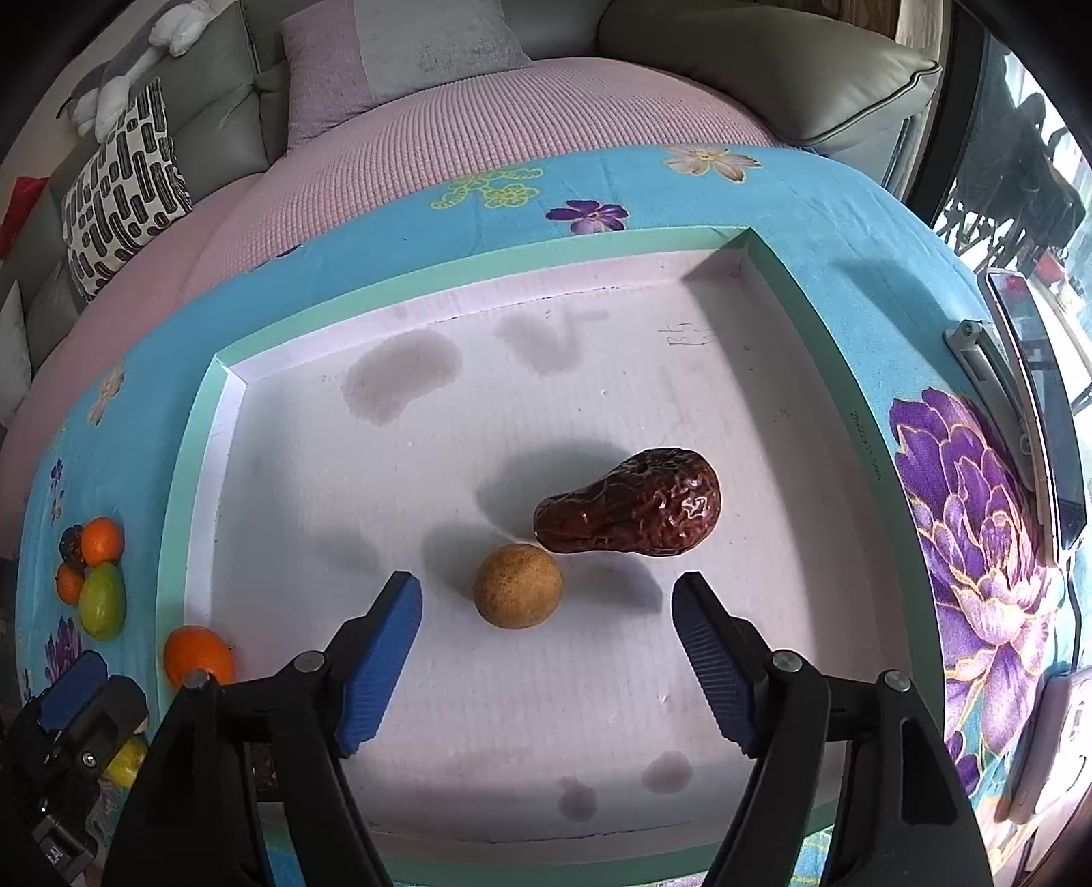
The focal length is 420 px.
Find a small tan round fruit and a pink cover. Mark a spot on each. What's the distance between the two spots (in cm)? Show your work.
Small tan round fruit: pixel (517, 583), depth ~ 11.5 cm
Pink cover: pixel (498, 124), depth ~ 30.6 cm
Gap in the image plane ~ 37.2 cm
Depth gap = 30.6 - 11.5 = 19.1 cm
Distance = sqrt(gap in the image plane**2 + depth gap**2) = sqrt(37.2**2 + 19.1**2) = 41.8 cm
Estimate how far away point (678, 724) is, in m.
0.111
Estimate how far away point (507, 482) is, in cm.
15.3
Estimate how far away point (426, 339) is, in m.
0.190
